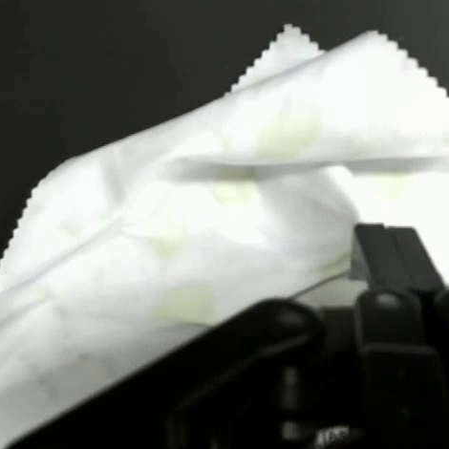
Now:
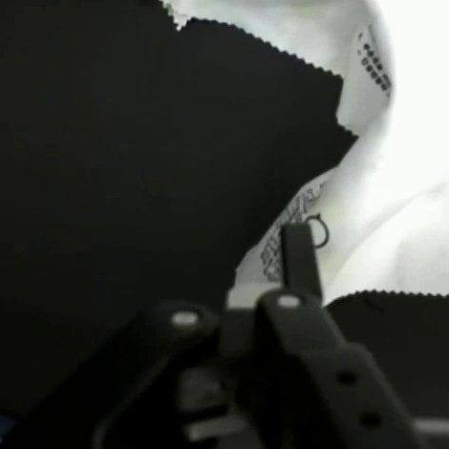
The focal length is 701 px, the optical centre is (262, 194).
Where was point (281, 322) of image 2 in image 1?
on the gripper
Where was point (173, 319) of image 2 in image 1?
on the gripper
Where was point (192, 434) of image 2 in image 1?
on the gripper
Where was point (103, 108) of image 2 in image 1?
out of view
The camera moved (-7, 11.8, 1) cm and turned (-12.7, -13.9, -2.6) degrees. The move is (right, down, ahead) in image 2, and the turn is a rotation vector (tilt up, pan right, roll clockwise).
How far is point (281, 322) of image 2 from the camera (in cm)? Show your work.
In image 1: it moves with the camera, so can't triangulate
Depth by eye ≈ 11.9 cm
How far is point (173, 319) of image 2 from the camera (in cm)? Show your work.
In image 1: it moves with the camera, so can't triangulate
Depth by eye ≈ 11.7 cm
